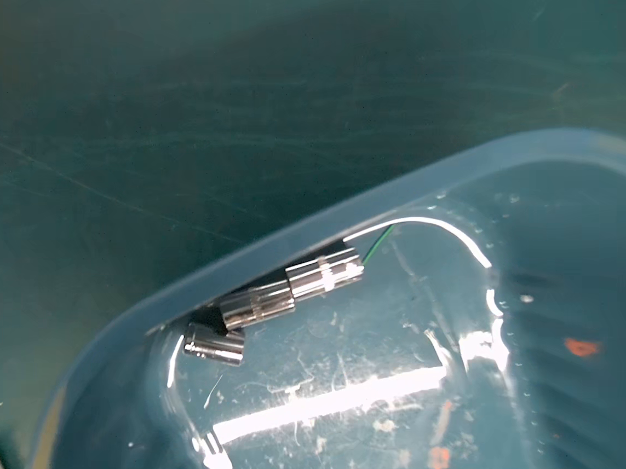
[INFO] the outer socket at (322, 277) depth (from camera): 5 in
[INFO] depth at the spot at (157, 113): 5 in
[INFO] depth at the corner socket at (214, 344): 5 in
[INFO] the spot at (155, 415) depth (from camera): 5 in
[INFO] the spot at (55, 318) camera distance: 5 in
[INFO] the spot at (178, 418) camera depth: 5 in
[INFO] distance camera to the spot at (585, 448): 5 in
